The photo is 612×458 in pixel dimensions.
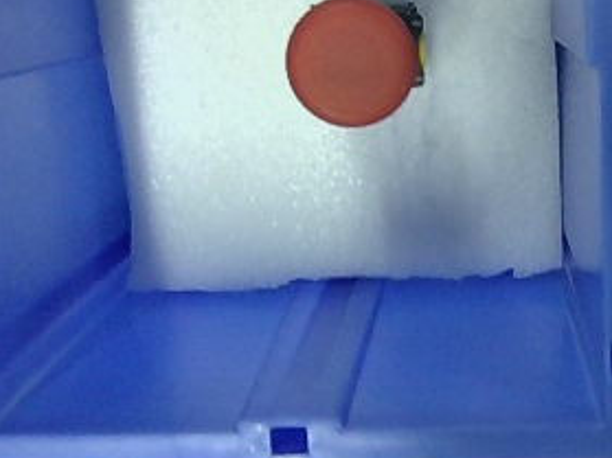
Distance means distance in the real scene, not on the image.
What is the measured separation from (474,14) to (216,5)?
95 millimetres

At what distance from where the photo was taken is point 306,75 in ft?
1.003

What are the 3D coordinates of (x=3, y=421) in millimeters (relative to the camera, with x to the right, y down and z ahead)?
(-89, 57, 327)

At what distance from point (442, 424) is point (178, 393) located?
87 mm

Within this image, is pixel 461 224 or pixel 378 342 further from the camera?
pixel 461 224

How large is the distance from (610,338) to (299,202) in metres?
0.149

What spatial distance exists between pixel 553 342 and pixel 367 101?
0.108m

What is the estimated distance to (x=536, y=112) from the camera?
37.0 centimetres

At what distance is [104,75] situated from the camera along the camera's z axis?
1.321 feet

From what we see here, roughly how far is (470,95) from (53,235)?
0.155 m

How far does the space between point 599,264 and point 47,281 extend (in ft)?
0.614

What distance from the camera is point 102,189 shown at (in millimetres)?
407

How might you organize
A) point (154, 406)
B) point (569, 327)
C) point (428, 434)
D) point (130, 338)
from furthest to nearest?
1. point (130, 338)
2. point (569, 327)
3. point (154, 406)
4. point (428, 434)

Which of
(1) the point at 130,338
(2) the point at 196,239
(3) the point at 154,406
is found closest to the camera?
(3) the point at 154,406

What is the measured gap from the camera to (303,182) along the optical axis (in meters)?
0.393

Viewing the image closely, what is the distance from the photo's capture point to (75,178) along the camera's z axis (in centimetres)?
38.5

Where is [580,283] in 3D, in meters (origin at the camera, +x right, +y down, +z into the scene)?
(0.091, 0.019, 0.334)

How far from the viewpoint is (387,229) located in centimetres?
39.3

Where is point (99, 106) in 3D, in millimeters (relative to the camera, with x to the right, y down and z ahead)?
(-77, -47, 402)

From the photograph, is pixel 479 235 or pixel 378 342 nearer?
pixel 378 342

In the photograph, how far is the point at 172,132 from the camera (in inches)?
15.57

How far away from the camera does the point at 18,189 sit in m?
0.348
